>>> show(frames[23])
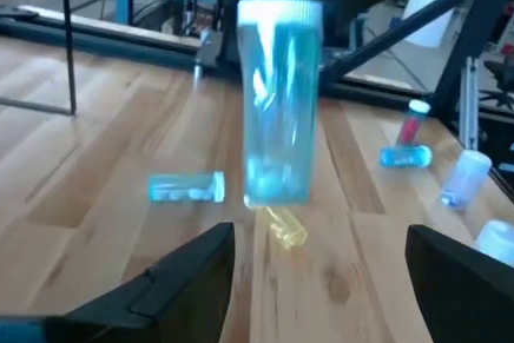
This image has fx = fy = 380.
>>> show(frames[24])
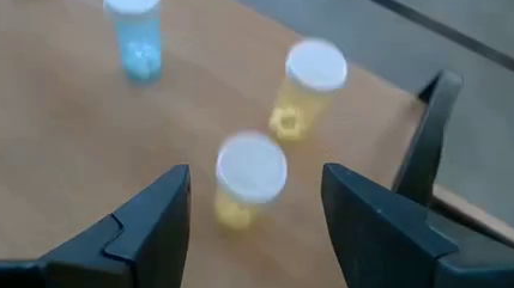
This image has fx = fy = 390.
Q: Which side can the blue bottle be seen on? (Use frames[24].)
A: left
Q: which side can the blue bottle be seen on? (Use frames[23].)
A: right
